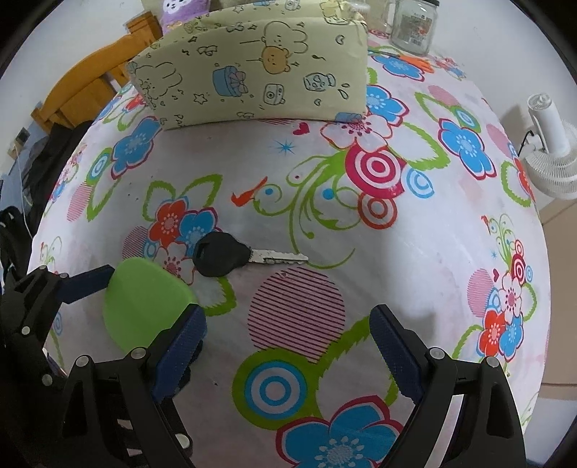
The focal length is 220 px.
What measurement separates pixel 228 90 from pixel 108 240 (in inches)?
6.69

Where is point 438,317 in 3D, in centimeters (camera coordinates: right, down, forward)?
(10.0, 4.7, 11.6)

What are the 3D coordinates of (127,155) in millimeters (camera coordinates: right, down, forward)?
(-183, -105, 190)

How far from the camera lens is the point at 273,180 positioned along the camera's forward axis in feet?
0.515

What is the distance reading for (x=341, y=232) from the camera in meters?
0.140

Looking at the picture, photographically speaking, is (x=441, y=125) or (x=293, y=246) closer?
(x=293, y=246)

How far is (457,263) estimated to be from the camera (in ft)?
0.411

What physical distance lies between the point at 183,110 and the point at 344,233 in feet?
0.597

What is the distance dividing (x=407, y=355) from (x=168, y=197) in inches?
7.49

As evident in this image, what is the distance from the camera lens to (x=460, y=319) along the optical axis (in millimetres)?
113

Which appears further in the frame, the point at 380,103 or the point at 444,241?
the point at 380,103

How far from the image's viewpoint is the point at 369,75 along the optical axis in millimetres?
202

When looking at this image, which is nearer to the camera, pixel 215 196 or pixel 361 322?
pixel 361 322

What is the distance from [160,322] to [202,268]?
47 millimetres

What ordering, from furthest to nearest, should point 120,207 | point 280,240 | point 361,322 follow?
point 120,207
point 280,240
point 361,322

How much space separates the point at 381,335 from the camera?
97mm

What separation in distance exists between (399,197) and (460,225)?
0.057 meters

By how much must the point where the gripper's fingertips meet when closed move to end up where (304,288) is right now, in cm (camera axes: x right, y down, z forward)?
(1.0, -1.1, 0.2)

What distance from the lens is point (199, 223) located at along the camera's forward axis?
15.2 centimetres

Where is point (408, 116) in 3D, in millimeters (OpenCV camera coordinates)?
(124, -133, 173)

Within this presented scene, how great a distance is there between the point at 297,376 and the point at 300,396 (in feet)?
0.046

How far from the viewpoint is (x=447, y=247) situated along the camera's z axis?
0.426ft

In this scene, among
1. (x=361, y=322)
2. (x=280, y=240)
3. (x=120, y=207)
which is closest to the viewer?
(x=361, y=322)

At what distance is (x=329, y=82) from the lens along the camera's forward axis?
0.422 feet

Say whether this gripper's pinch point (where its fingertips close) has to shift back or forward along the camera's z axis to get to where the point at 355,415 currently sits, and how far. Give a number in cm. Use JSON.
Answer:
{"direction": "back", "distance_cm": 2.7}

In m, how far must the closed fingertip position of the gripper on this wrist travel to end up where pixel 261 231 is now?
0.052

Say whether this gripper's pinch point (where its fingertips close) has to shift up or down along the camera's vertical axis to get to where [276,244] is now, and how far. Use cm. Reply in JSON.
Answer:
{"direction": "up", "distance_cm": 3.8}
